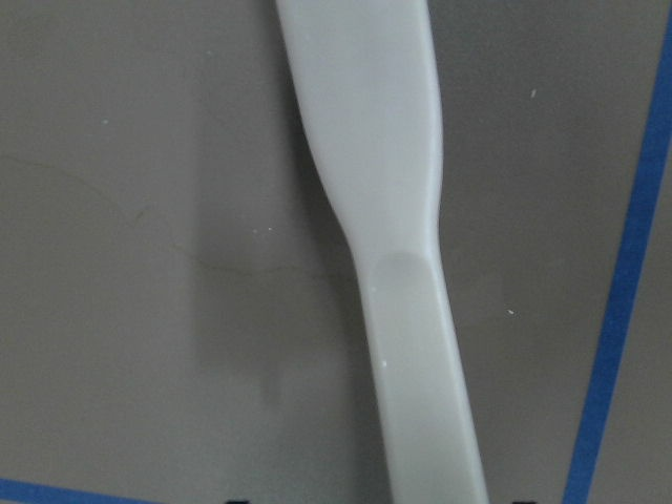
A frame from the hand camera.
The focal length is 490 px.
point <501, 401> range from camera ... 0.195 m
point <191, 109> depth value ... 0.183 m
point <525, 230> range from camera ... 0.184 m
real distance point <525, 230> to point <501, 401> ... 0.070 m
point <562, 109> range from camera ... 0.176 m
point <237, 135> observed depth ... 0.184 m
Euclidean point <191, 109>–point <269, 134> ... 0.031 m
